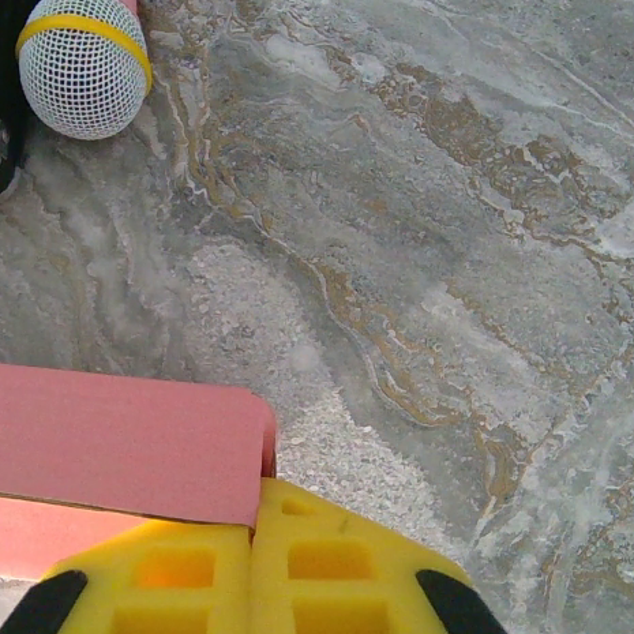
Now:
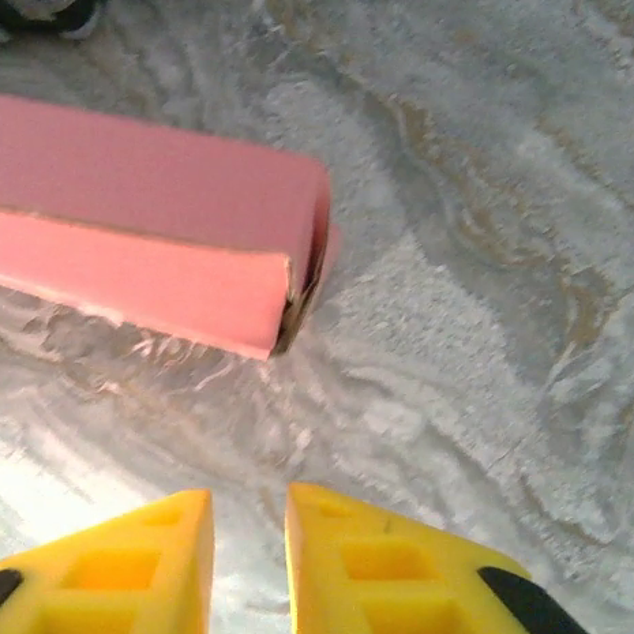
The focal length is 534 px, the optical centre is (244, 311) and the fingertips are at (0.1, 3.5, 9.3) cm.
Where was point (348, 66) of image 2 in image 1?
[270, 230]
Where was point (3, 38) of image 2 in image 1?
out of view
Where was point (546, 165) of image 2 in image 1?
[458, 326]
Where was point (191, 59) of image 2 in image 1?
[115, 219]
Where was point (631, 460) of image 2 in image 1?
[555, 611]
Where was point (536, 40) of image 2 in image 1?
[441, 209]
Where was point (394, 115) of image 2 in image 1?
[317, 278]
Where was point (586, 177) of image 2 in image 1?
[494, 338]
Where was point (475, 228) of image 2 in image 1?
[397, 388]
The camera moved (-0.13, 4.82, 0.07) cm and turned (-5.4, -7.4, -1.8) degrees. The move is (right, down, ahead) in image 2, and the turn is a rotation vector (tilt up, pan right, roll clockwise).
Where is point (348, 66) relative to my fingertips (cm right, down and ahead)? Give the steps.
Match in image 1: (270, 230)
Lens distortion: small
Without the rotation = (270, 230) rotated by (5.4, 7.4, 1.8) degrees = (345, 178)
Disparity in y = 178 - 66 = 112 px
Pixels from centre = 178 - 311 = -133 px
Depth = (focal length * move down - pixels from centre * move ahead) / disparity = (534 * 4.82 - (-133) * 0.07) / 112 = (2573.88 - (-9.31)) / 112 = 2583.19 / 112 = 23.1 cm
Right of the camera = (x - centre x) * depth / focal length = (348 - 244) * 23.1 / 534 = 4.5 cm
Down from the camera = (y - centre y) * depth / focal length = (66 - 311) * 23.1 / 534 = -10.6 cm
Offset = (right, down, depth) - fingertips = (4.5, -10.6, 23.1) - (0.1, 3.5, 9.3) = (4.4, -14.1, 13.8) cm
Would closing now pinch that exact spot? no
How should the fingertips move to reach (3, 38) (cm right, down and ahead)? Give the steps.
Match in image 1: out of view, so can't triangulate
Depth by eye ~ 23.3 cm
Right of the camera ~ -10.7 cm
Down from the camera ~ -12.1 cm
Offset = (right, down, depth) - fingertips = (-10.7, -12.1, 23.3) - (0.1, 3.5, 9.3) = (-10.8, -15.6, 14.0) cm
Would closing now pinch that exact spot? no
